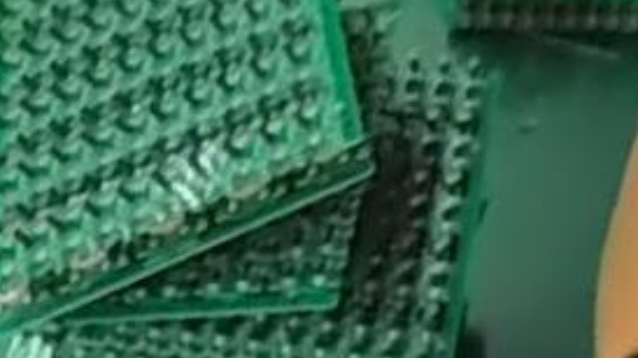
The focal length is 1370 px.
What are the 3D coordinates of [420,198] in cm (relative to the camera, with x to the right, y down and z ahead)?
(2.4, 0.5, 32.4)

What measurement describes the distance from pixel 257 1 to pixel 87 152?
47 mm

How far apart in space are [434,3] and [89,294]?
0.243 meters

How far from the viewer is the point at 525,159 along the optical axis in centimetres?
46.6

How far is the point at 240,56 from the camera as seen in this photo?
28.4cm

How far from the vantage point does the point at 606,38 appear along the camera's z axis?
1.578 ft

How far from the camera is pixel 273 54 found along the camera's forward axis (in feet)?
0.919

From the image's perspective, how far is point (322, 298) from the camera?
28.2 centimetres

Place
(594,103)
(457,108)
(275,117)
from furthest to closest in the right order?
(594,103)
(457,108)
(275,117)

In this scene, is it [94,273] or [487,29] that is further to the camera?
[487,29]

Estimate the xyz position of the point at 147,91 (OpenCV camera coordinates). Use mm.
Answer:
(-35, -18, 289)

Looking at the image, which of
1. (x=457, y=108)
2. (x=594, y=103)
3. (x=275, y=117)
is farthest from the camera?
(x=594, y=103)

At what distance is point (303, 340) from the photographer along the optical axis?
0.305 meters

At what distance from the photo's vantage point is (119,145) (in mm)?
283

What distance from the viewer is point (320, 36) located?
27.8 cm

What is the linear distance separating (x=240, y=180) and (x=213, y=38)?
0.126 feet

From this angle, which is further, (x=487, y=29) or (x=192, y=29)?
(x=487, y=29)

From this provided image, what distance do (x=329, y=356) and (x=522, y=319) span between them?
0.519 ft

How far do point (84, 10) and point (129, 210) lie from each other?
0.063 metres

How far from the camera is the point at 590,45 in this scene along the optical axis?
48.2cm

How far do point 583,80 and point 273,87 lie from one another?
22.4 cm

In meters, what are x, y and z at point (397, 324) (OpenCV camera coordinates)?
(0.017, 0.032, 0.307)

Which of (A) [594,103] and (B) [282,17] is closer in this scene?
(B) [282,17]
